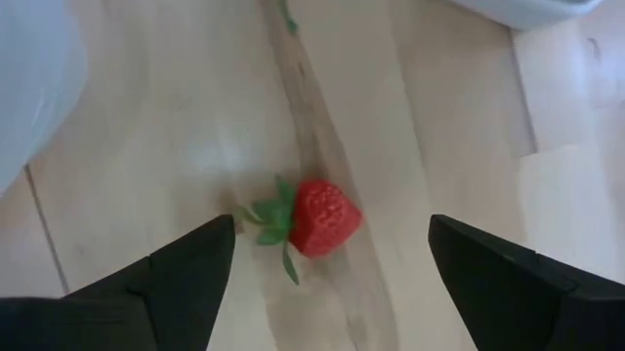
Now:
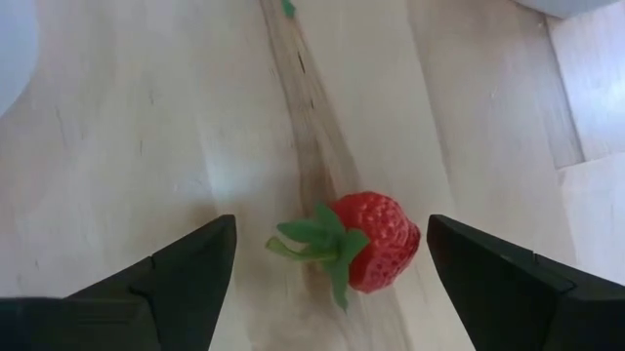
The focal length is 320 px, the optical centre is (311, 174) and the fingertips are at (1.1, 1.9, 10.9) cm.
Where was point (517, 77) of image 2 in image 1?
[483, 81]
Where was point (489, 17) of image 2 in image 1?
[461, 28]
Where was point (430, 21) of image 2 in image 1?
[410, 34]
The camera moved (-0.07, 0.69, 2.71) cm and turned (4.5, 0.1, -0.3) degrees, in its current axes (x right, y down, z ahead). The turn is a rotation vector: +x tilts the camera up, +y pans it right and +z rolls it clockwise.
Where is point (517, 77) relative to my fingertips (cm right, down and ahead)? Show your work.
In image 1: (483, 81)
Lens distortion: small
Corrected for the turn = (483, 81) rotated by (-4.5, -0.1, 0.3) degrees = (479, 109)
Parallax in x = 479 - 517 = -38 px
Pixels from centre = 479 - 311 = 168 px
Depth = (focal length * move right - pixels from centre * move ahead) / parallax = (320 * (-0.07) - 168 * 2.71) / (-38) = (-22.4 - 455.28) / (-38) = -477.68 / (-38) = 12.6 cm
Right of the camera = (x - centre x) * depth / focal length = (517 - 311) * 12.6 / 320 = 8.1 cm
Down from the camera = (y - centre y) * depth / focal length = (77 - 174) * 12.6 / 320 = -3.8 cm
From the fingertips = (right, down, depth) - fingertips = (8.1, -3.8, 12.6) - (1.1, 1.9, 10.9) = (7.0, -5.7, 1.7) cm
Would closing now pinch that exact spot? no
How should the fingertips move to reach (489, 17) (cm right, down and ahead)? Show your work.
In image 1: (461, 28)
Lens distortion: small
Corrected for the turn = (461, 28) rotated by (-4.5, -0.1, 0.3) degrees = (456, 58)
Parallax in y = 58 - 17 = 41 px
Pixels from centre = 58 - 174 = -116 px
Depth = (focal length * move down - pixels from centre * move ahead) / parallax = (320 * 0.69 - (-116) * 2.71) / 41 = (220.8 - (-314.36)) / 41 = 535.16 / 41 = 13.1 cm
Right of the camera = (x - centre x) * depth / focal length = (489 - 311) * 13.1 / 320 = 7.3 cm
Down from the camera = (y - centre y) * depth / focal length = (17 - 174) * 13.1 / 320 = -6.4 cm
From the fingertips = (right, down, depth) - fingertips = (7.3, -6.4, 13.1) - (1.1, 1.9, 10.9) = (6.2, -8.3, 2.2) cm
Would closing now pinch that exact spot? no
